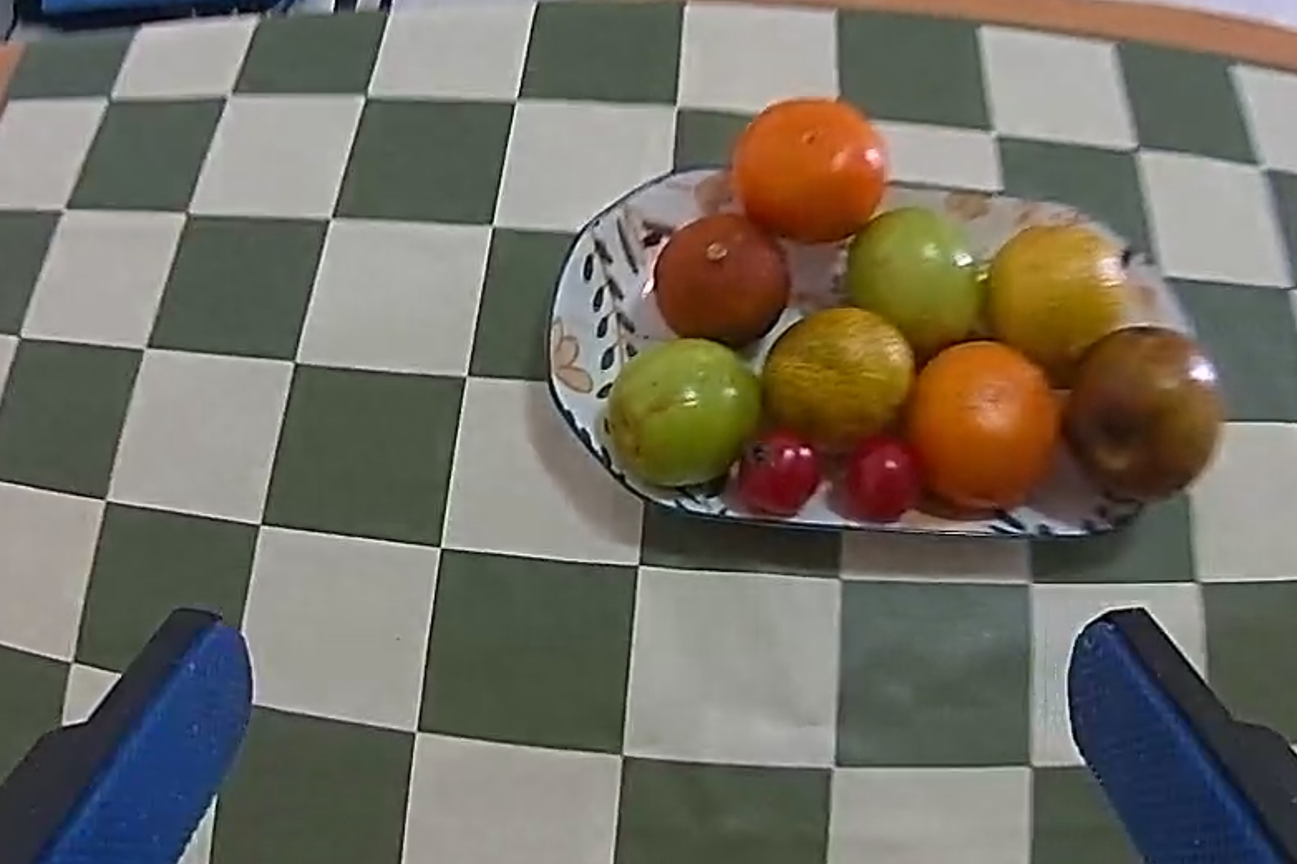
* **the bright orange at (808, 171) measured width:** 2.5 inches
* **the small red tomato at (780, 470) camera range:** 14.5 inches
